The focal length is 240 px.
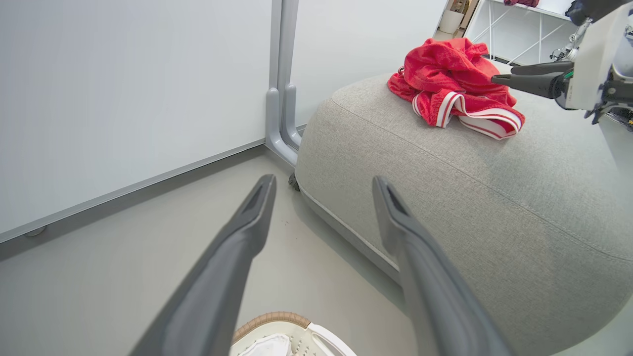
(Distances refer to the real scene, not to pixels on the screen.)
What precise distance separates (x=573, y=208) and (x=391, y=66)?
959mm

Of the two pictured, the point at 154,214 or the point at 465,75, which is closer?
the point at 465,75

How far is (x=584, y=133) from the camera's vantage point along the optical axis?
449 millimetres

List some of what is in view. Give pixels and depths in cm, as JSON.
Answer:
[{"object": "seat", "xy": [445, 198], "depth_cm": 34.7}, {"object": "clothing", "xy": [445, 69], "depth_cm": 36.9}]

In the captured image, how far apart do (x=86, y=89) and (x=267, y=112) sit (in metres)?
0.402

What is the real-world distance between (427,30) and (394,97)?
38.29 inches

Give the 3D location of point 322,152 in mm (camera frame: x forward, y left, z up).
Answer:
(475, -11, 35)

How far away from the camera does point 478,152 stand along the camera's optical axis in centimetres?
35.5

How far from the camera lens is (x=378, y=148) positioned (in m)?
0.401

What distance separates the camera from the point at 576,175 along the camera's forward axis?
334 millimetres

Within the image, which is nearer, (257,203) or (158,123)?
(257,203)

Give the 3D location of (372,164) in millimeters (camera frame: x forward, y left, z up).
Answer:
(406, -94, 9)

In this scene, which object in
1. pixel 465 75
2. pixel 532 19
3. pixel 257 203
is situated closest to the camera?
pixel 257 203

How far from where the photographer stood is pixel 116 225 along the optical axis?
0.523 m

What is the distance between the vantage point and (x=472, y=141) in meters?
0.369

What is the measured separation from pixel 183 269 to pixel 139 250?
106mm

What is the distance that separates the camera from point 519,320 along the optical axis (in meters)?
0.324

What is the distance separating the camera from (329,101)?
1.563 ft
